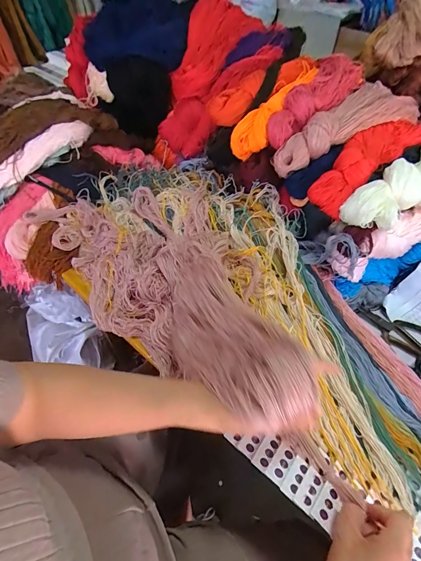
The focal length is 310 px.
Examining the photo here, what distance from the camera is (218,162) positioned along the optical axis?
683 millimetres

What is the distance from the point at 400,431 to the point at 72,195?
2.410ft

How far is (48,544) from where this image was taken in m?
0.260

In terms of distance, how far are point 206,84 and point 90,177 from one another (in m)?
0.322

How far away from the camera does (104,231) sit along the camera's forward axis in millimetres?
661

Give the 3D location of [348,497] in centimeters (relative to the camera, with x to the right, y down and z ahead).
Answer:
(16.1, 25.5, 36.2)

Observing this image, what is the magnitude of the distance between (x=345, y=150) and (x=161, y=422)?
0.529 metres

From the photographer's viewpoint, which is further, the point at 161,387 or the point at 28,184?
the point at 28,184

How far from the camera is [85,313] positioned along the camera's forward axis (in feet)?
3.252

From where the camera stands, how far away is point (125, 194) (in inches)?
27.60

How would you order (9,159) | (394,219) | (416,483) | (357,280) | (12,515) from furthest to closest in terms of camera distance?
(9,159)
(357,280)
(394,219)
(416,483)
(12,515)

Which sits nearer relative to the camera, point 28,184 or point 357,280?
point 357,280

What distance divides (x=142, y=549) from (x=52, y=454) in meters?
0.166

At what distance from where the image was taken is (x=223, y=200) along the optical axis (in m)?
0.646

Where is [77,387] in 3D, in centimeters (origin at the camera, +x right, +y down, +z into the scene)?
(-14.9, 12.0, 34.7)

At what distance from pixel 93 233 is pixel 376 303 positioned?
588mm

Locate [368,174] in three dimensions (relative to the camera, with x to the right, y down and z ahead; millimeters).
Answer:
(270, -181, 526)

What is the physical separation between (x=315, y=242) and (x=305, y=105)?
9.77 inches

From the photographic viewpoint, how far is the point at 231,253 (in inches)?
23.18

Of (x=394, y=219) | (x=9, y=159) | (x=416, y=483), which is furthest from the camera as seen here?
(x=9, y=159)

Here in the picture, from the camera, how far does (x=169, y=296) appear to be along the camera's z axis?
52.4cm

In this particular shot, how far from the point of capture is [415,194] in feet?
1.672

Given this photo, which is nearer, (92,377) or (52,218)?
(92,377)
